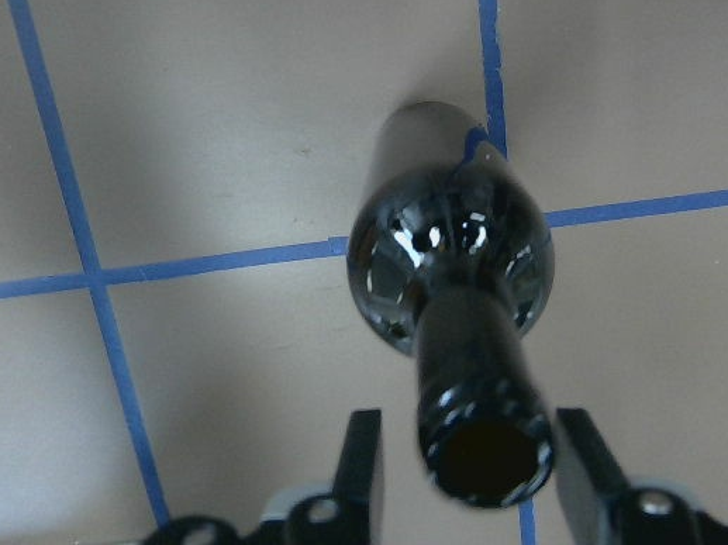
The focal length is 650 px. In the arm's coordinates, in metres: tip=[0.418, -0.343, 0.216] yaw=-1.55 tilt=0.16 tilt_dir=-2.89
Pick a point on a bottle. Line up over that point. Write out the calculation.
Bottle: at (449, 245)
Going straight down, the gripper lands at: (427, 214)
Offset right in the picture: about 0.000 m
Offset up in the picture: about 0.036 m (measured in the arm's xy plane; from this camera angle, the point appears below the landing spot)
Picture right, in the arm's axes = (cos(yaw), sin(yaw)) = (cos(-1.55), sin(-1.55)) = (0.021, -1.000)
Picture up, in the arm's axes = (-sin(yaw), cos(yaw)) = (1.000, 0.021)
Move = offset right * picture right + offset up * picture up = 0.000 * (0.021, -1.000) + 0.036 * (1.000, 0.021) = (0.036, 0.001) m
Goal = tip + move = (0.418, -0.343) + (0.036, 0.001) = (0.454, -0.342) m
Distance to move = sqrt(0.036^2 + 0.001^2) = 0.036 m
Lined up already (within 0.02 m)? 0.036 >= 0.02, so no
